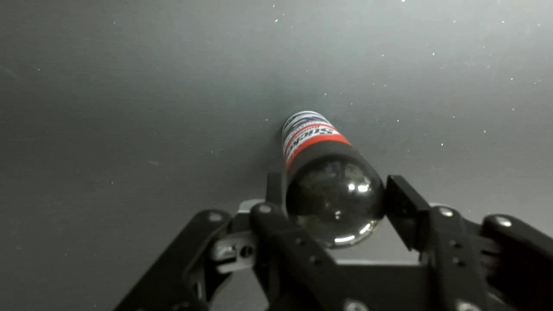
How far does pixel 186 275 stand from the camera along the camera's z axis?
3.43 inches

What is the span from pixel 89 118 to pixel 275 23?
21.1cm

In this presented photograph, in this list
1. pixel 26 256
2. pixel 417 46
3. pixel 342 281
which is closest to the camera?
pixel 342 281

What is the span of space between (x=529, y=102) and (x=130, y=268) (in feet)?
1.57

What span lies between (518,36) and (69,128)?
461 millimetres

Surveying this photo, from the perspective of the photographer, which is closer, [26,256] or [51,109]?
[51,109]

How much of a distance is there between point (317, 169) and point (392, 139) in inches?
8.32

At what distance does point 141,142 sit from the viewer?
0.33 m

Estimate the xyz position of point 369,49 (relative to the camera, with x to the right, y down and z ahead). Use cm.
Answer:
(9.0, -10.6, 31.2)

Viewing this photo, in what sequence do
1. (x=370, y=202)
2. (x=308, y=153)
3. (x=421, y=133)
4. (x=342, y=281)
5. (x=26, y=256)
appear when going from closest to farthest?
(x=342, y=281) → (x=370, y=202) → (x=308, y=153) → (x=421, y=133) → (x=26, y=256)

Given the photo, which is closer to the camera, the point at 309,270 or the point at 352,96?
the point at 309,270

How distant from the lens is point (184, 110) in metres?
0.33

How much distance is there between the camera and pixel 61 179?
0.34 meters

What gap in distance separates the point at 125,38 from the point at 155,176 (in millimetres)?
142

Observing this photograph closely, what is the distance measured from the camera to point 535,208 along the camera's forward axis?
366 millimetres

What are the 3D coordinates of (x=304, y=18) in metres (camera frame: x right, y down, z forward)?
(0.025, -0.132, 0.303)

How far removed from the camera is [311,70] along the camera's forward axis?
0.32 meters

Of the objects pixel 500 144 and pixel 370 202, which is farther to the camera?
pixel 500 144

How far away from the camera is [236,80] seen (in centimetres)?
31.8

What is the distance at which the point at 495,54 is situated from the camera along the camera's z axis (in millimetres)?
316

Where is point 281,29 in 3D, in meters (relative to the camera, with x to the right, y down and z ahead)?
(0.003, -0.123, 0.305)

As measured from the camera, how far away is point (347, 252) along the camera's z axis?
1.241 feet

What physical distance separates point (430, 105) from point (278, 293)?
292 millimetres
